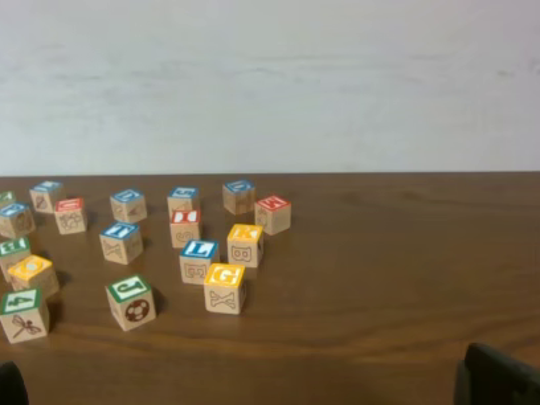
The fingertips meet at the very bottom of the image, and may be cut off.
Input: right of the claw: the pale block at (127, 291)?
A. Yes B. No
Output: B
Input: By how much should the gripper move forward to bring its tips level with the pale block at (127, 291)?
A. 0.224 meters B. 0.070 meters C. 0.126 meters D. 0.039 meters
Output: A
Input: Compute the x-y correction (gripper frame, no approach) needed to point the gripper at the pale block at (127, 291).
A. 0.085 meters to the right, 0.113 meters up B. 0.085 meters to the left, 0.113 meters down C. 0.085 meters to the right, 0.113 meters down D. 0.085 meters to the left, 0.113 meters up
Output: B
